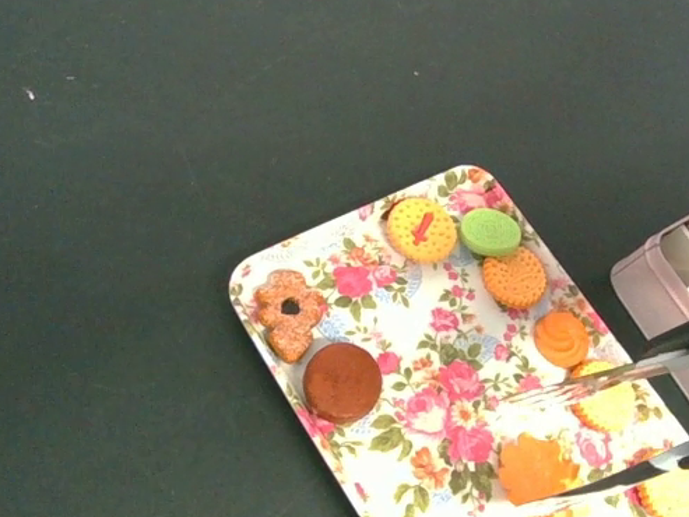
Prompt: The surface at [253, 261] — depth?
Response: 370mm

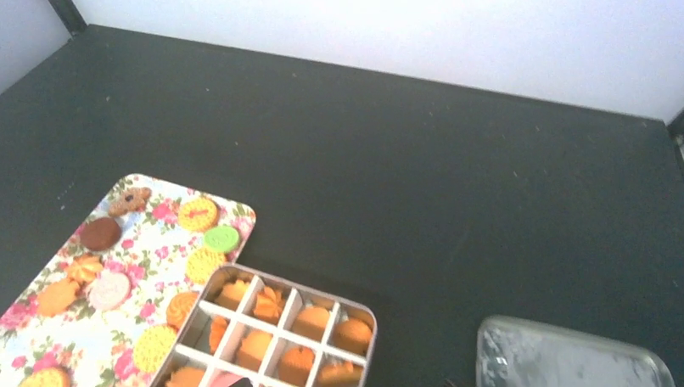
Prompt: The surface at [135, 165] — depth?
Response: 544mm

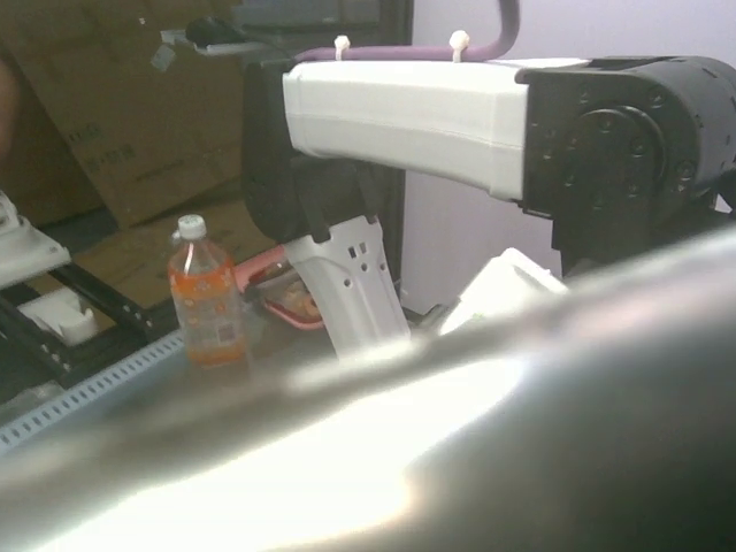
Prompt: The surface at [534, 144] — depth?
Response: 188mm

